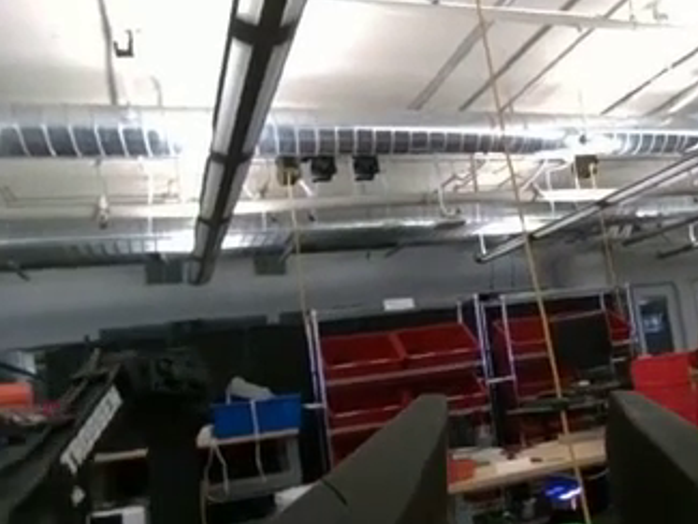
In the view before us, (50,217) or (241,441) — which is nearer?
(241,441)

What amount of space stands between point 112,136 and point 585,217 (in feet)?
11.03

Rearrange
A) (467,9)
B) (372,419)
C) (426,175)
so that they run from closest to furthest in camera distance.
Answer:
(467,9) < (372,419) < (426,175)

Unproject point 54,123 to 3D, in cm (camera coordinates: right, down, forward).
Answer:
(-139.3, -66.2, 363.0)

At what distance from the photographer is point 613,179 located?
5.06 metres

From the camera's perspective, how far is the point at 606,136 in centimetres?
429.0

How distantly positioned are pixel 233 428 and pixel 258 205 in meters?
1.62

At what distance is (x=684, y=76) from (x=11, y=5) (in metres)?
3.64

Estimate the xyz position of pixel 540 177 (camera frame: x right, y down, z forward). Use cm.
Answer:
(141.6, -62.6, 499.2)

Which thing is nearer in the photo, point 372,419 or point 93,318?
point 372,419

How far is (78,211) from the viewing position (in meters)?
4.66

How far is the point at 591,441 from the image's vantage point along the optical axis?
114.94 inches

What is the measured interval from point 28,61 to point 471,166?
8.830 feet

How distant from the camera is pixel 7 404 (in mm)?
2920

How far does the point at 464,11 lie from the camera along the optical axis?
336.9 centimetres

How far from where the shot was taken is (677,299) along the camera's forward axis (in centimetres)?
506.4

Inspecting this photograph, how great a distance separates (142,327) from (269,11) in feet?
11.23

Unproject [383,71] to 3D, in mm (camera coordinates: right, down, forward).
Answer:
(204, -1034, 3850)

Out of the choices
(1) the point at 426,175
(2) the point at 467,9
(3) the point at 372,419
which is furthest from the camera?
(1) the point at 426,175

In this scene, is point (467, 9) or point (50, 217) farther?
point (50, 217)

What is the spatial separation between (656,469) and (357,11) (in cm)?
348.3

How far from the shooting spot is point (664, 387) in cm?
274.6

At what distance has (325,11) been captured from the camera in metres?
3.34
